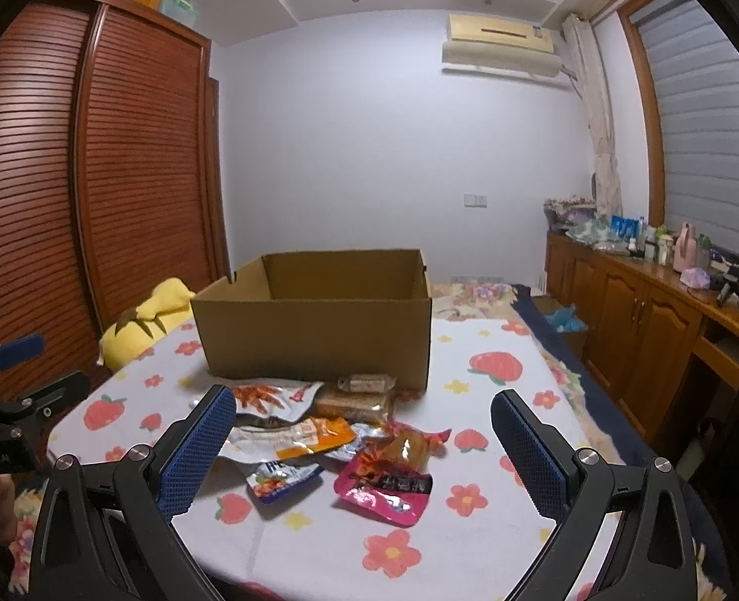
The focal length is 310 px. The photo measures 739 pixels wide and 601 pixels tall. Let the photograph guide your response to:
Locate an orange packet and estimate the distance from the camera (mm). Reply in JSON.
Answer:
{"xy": [312, 433], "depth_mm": 274}

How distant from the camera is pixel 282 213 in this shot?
7.375ft

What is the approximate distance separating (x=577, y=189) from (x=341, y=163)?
5.986ft

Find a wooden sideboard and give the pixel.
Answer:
[648,327]

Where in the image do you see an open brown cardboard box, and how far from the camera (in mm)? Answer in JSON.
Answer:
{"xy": [317, 332], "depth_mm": 348}

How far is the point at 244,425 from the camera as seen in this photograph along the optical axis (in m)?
0.300

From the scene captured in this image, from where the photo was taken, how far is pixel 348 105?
6.231ft

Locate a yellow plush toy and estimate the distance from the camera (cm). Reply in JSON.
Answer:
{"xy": [146, 317], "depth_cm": 68.6}

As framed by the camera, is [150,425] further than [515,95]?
No

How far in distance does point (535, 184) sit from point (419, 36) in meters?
1.410

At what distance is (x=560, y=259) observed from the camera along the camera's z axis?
1.841 m

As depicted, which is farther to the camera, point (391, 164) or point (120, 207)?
point (391, 164)

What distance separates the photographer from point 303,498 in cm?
22.8

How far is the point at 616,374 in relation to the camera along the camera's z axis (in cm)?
115.2

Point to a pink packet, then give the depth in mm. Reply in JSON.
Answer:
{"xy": [387, 488], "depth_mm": 228}

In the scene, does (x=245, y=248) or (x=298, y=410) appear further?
(x=245, y=248)

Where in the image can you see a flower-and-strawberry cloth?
(472, 559)

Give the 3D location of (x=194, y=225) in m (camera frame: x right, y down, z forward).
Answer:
(-0.790, -0.339, 1.206)

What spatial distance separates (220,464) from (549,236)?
237.9 cm

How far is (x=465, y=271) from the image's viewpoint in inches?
88.45

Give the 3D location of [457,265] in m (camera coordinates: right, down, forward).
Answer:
(0.662, -0.263, 2.236)

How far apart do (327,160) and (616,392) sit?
7.669 ft

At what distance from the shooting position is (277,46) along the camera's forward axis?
1746 millimetres
